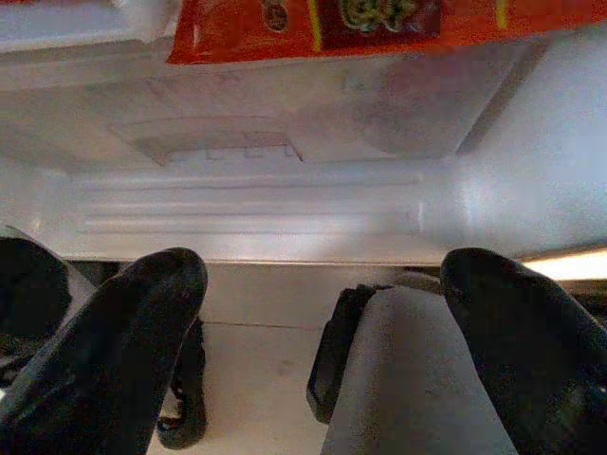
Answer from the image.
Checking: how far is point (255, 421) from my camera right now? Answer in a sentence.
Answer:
The picture puts point (255, 421) at a depth of 21.2 inches.
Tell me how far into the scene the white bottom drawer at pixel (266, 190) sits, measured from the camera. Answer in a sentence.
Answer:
The camera sees the white bottom drawer at pixel (266, 190) at a depth of 18.8 inches.
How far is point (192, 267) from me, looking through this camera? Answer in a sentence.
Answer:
Seen from the camera, point (192, 267) lies at a depth of 3.7 inches.
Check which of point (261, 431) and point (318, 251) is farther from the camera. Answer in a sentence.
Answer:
When point (261, 431) and point (318, 251) are compared by camera distance, the farther is point (261, 431).
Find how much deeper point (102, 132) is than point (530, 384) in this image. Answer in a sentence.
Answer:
The distance from the camera to point (102, 132) exceeds that to point (530, 384) by 13.3 inches.
